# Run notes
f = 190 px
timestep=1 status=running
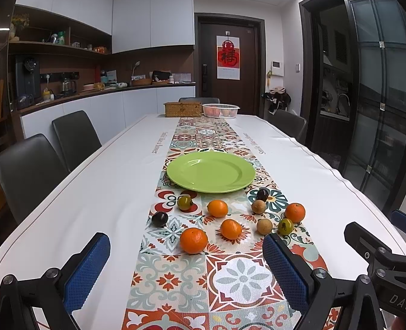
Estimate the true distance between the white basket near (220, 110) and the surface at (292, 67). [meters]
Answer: 1.60 m
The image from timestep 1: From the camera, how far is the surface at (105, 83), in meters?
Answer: 2.16 m
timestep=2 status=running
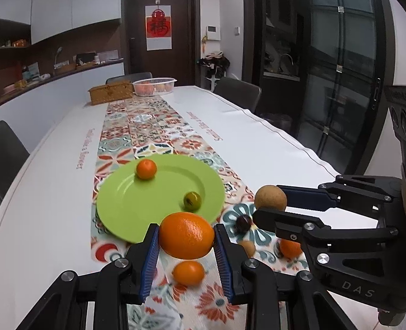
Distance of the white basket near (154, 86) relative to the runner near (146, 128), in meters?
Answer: 0.52 m
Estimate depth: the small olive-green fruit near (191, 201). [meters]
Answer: 0.28 m
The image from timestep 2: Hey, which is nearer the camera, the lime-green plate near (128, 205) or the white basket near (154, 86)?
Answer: The lime-green plate
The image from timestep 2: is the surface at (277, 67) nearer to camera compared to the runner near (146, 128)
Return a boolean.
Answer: False
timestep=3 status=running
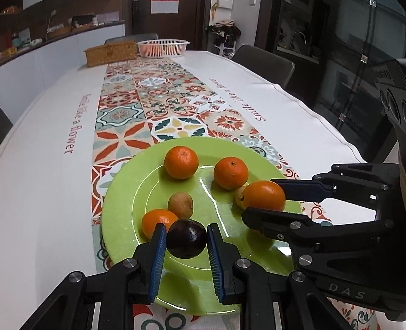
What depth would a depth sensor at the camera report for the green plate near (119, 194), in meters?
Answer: 0.18 m
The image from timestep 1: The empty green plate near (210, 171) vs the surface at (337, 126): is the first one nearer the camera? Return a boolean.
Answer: True
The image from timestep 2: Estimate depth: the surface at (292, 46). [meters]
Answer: 2.41 m
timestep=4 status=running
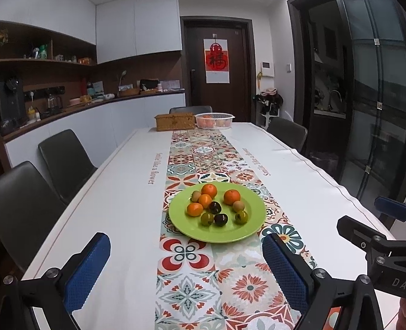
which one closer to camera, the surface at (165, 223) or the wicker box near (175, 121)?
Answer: The surface at (165, 223)
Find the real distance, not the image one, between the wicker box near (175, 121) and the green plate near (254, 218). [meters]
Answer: 0.95 m
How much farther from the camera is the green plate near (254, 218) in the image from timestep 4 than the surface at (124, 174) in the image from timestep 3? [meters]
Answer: 0.18 m
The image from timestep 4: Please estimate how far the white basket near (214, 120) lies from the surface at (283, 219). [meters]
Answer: 0.87 m
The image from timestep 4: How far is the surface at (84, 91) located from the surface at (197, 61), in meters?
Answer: 1.60 m
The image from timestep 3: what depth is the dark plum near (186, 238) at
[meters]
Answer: 0.11 m
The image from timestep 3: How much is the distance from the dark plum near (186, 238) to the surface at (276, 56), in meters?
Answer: 0.79 m
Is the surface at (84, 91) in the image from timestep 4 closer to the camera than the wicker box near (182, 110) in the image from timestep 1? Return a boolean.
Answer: False
